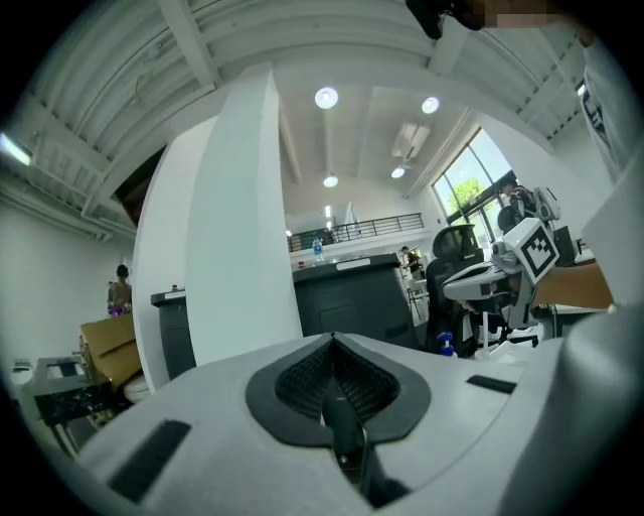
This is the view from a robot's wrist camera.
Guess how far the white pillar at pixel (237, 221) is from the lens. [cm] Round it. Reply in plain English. Roughly 30 centimetres.
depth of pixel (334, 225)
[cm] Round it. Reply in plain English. I'd estimate 630 centimetres.
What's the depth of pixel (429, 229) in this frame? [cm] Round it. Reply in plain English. I'd say 625 centimetres.
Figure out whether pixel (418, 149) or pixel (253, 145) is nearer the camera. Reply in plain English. It looks like pixel (253, 145) is nearer.
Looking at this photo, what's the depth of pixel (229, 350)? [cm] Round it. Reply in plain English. Roughly 25 centimetres from the viewpoint.
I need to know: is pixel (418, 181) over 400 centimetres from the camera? Yes
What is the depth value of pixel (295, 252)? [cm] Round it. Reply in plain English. It's 603 centimetres away.
